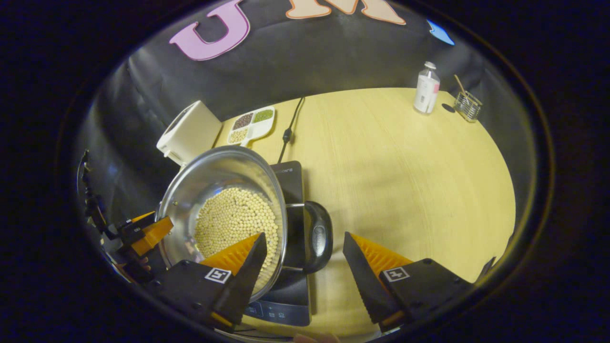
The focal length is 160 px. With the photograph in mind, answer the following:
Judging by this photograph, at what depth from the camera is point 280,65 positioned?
34.0cm

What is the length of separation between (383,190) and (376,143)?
0.12 meters

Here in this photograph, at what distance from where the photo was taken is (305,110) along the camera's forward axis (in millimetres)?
425

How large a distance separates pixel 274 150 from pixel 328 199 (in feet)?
0.62

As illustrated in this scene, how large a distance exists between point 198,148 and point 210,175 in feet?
0.73

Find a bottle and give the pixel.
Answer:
[426, 87]

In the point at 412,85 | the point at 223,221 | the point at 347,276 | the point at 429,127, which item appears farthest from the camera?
the point at 412,85

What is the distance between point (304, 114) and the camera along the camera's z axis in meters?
0.42

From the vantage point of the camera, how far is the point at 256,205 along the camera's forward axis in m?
0.23

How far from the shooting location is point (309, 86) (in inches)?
16.79

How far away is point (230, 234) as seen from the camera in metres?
0.21

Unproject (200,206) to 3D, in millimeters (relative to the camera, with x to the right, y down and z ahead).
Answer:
(-210, 72, 248)

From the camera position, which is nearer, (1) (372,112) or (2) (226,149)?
(2) (226,149)

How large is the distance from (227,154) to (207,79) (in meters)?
0.39

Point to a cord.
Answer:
[288,131]

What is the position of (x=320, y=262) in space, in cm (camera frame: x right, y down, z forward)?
(1.2, 8.5, 11.2)

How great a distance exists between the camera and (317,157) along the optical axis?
1.070 feet

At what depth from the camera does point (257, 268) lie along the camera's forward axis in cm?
10.4

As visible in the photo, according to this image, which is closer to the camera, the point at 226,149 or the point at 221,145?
the point at 226,149
